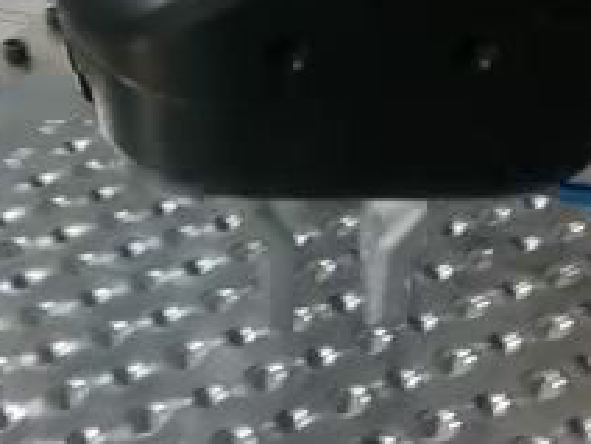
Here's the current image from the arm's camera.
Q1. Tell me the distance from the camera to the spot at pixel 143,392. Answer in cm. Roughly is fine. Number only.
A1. 19

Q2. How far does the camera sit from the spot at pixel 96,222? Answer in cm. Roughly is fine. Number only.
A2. 24

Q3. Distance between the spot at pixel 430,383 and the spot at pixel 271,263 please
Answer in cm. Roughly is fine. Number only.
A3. 6

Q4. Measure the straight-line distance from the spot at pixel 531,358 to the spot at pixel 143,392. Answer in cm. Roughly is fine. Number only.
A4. 9

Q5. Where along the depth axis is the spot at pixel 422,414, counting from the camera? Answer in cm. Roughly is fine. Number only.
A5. 19

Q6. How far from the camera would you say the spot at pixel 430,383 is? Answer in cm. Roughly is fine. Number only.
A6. 20

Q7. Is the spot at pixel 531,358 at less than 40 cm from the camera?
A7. yes

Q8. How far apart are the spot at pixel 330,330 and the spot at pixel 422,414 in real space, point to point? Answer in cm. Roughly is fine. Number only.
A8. 3

